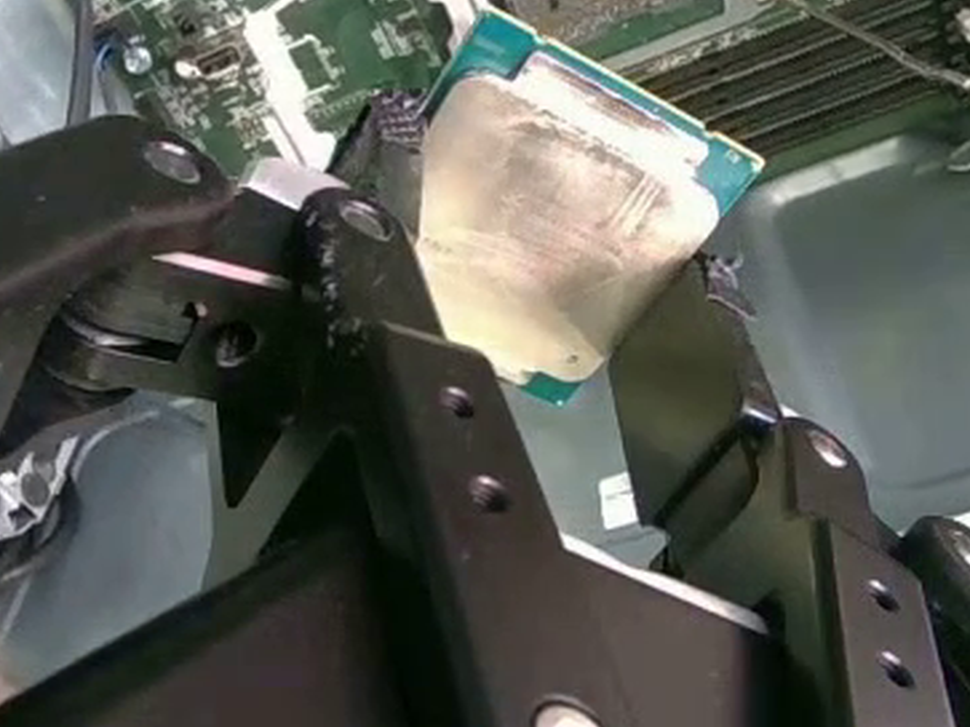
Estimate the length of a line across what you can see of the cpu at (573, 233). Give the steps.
Real size ≈ 4.0 cm
Edges: (421, 145), (661, 284)
Size in pixels = √((661 − 421)² + (284 − 145)²) = 277 px
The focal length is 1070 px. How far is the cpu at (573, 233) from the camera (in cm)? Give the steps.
Distance from the camera = focal length × real size ÷ size in pixels = 1070 × 4.0 ÷ 277 = 15.5 cm
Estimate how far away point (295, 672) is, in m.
0.066
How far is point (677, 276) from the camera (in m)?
0.153
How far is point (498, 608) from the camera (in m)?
0.069
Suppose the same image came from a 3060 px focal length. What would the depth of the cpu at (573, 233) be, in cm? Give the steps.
Distance from the camera = focal length × real size ÷ size in pixels = 3060 × 4.0 ÷ 277 = 44.2 cm
